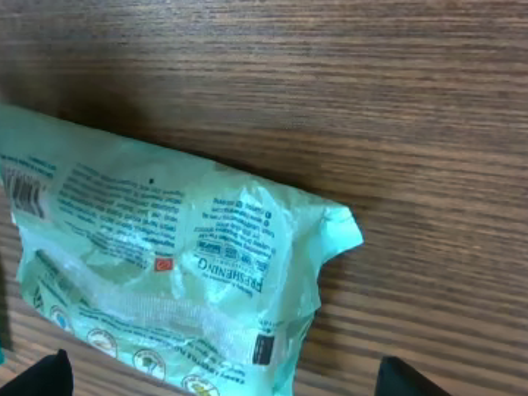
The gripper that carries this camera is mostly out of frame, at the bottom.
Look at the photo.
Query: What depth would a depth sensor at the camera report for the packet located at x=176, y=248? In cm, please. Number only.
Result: 13.0
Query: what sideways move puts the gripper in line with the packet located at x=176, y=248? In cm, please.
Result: left 1.3
